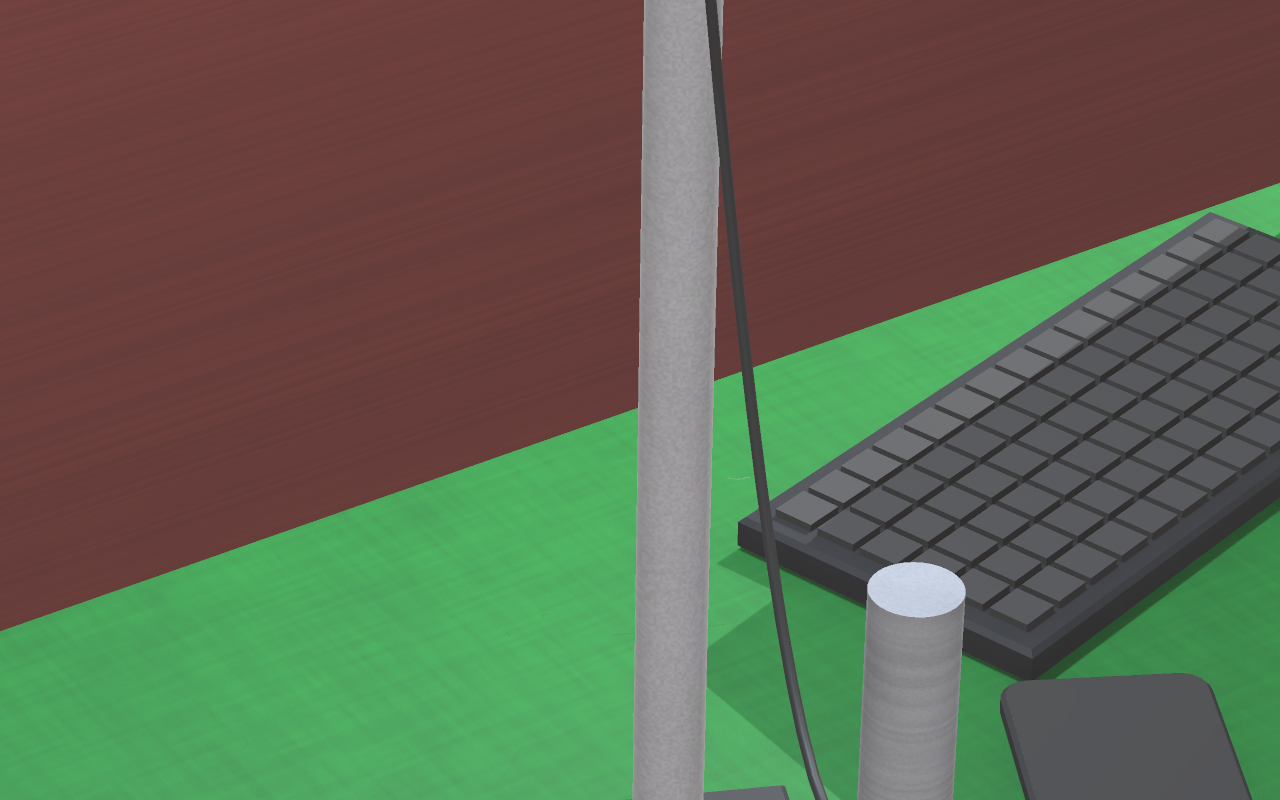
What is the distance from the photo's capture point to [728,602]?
1.583 m

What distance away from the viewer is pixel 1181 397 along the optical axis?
167.2 centimetres

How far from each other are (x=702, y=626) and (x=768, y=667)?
20.4 centimetres

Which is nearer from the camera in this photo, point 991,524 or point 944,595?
point 944,595

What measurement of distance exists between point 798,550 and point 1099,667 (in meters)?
0.117

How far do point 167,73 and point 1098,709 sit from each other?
1.318ft

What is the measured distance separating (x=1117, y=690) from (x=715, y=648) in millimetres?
141

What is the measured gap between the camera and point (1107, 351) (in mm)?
1703

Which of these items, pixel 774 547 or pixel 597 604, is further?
pixel 597 604

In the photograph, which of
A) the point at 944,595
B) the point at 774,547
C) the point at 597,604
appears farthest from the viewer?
the point at 597,604

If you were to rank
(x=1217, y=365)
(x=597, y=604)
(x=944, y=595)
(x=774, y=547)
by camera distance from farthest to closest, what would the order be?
1. (x=1217, y=365)
2. (x=597, y=604)
3. (x=774, y=547)
4. (x=944, y=595)

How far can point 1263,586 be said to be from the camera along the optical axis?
5.236ft

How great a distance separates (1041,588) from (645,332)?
314mm

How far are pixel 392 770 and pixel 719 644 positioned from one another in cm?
13.4

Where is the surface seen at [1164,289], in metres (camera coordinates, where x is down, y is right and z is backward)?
(-0.043, 0.204, -1.741)

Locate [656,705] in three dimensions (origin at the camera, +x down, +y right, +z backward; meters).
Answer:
(0.093, 0.005, -1.359)

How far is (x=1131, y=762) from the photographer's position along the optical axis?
149.1 cm

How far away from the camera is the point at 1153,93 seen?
1905mm

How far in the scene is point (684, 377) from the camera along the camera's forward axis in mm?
1296

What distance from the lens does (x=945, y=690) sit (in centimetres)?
100.4

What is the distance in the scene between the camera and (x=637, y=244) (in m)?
1.771

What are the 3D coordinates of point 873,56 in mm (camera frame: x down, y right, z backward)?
(-138, 94, -1800)
